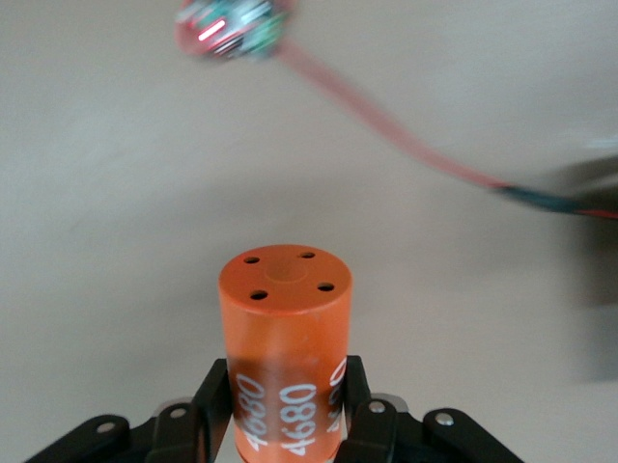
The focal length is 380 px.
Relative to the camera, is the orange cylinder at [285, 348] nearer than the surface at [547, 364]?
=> yes
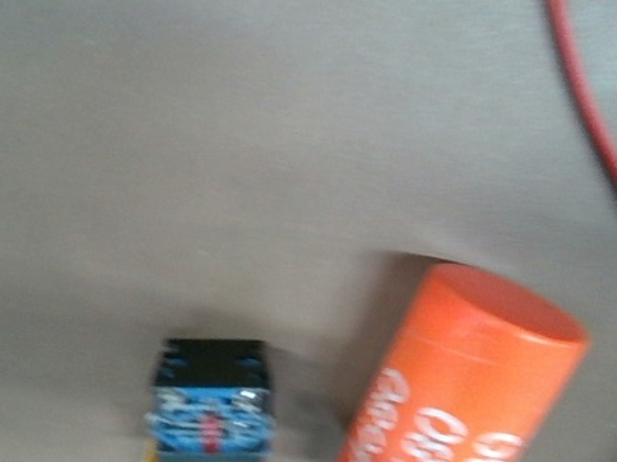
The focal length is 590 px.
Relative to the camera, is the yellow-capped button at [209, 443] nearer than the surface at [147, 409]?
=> yes
